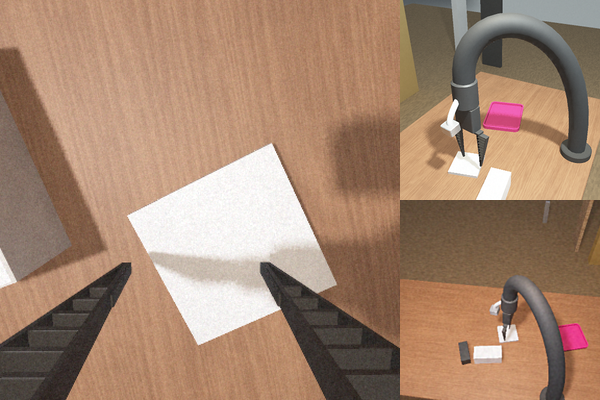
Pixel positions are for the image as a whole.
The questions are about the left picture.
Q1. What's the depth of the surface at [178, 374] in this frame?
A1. 0.175 m.

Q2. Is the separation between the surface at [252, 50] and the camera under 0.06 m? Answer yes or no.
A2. No.

